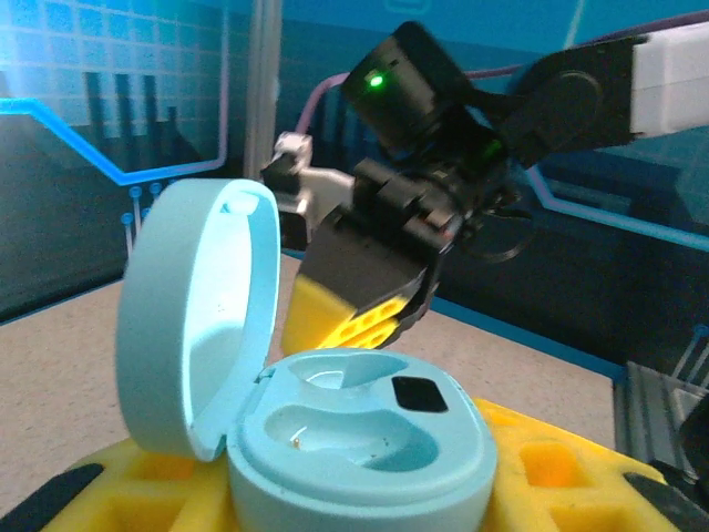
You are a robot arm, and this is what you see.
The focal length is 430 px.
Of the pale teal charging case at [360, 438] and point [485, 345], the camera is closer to the pale teal charging case at [360, 438].
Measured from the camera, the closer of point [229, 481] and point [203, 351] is point [229, 481].
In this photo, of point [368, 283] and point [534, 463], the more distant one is point [368, 283].
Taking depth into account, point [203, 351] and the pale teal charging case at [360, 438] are 33 millimetres apart.
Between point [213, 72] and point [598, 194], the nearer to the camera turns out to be point [598, 194].
